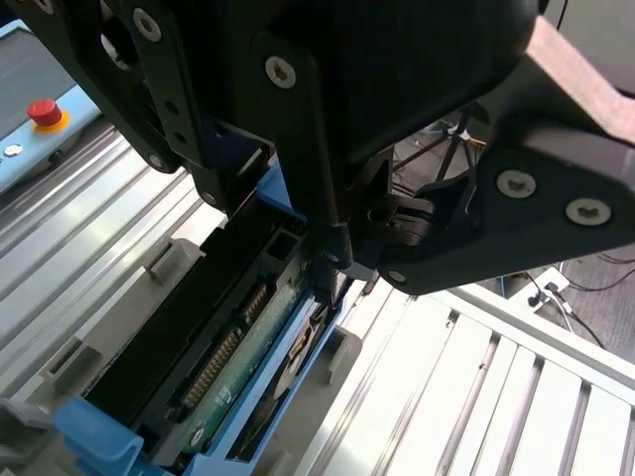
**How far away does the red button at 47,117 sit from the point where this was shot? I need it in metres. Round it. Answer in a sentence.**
The red button at 47,117 has a depth from the camera of 0.41 m.

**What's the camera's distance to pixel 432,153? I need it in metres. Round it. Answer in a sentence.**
The distance between the lens and pixel 432,153 is 1.59 m.

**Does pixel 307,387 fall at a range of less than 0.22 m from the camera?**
No.

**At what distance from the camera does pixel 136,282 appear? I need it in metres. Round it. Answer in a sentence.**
Pixel 136,282 has a depth from the camera of 0.36 m.

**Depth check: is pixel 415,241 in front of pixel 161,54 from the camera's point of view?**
No.

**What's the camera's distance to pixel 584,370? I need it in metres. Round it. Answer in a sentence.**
Pixel 584,370 is at a depth of 0.34 m.

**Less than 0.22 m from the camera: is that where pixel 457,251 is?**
Yes.

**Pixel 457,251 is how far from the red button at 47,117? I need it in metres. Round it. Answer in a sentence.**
The red button at 47,117 and pixel 457,251 are 0.47 m apart.

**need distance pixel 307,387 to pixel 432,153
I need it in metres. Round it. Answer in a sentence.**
The vector from pixel 307,387 to pixel 432,153 has a length of 1.43 m.

